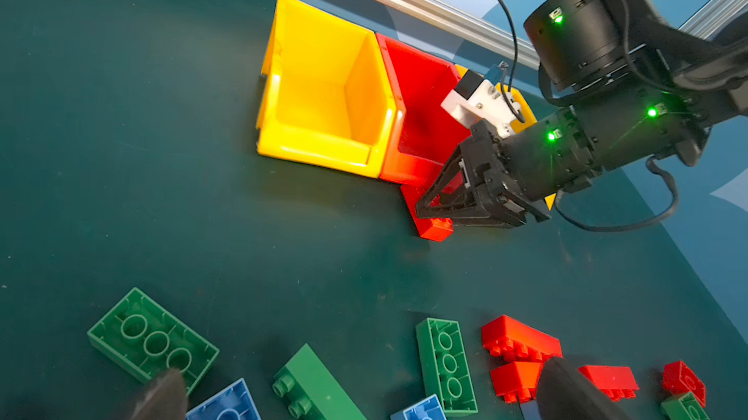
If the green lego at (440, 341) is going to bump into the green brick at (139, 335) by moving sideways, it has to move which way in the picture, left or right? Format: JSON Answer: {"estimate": "left"}
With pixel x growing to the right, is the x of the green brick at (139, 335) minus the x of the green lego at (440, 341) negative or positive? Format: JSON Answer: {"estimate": "negative"}
